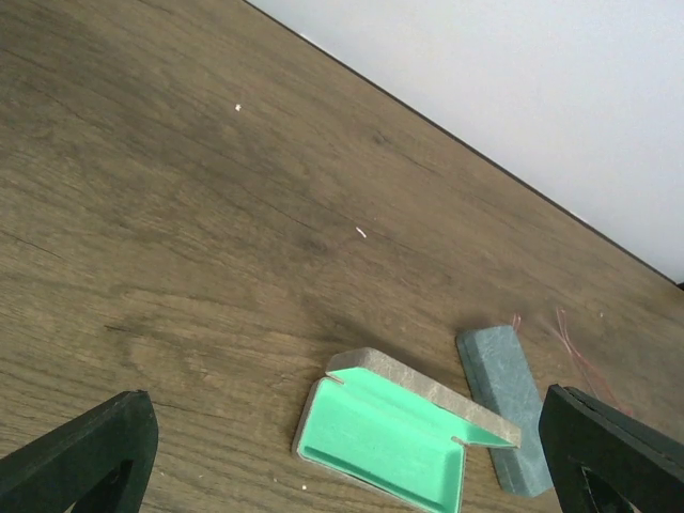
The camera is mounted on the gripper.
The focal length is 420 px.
Query: From the camera, how far is the surface at (285, 350)? Tell me briefly.
Result: That's 35.4 cm.
Query: Depth check: which is nearer the camera, the surface at (102, 48) or the surface at (439, 56)? Tell me briefly.
Result: The surface at (102, 48).
Query: From where the camera sits, does the surface at (167, 254) lie nearer than the surface at (636, 298)? Reply YES or NO.
Result: YES
Query: Estimate the camera's range to the surface at (73, 63). Tell me briefly.
Result: That's 36.0 cm.
Query: depth of the surface at (385, 421)
Tell me briefly.
Result: Close to 36.9 cm.
Query: Can you measure the surface at (385, 421) to the surface at (439, 56)? Tell me briefly.
Result: About 45.3 cm, straight-line.
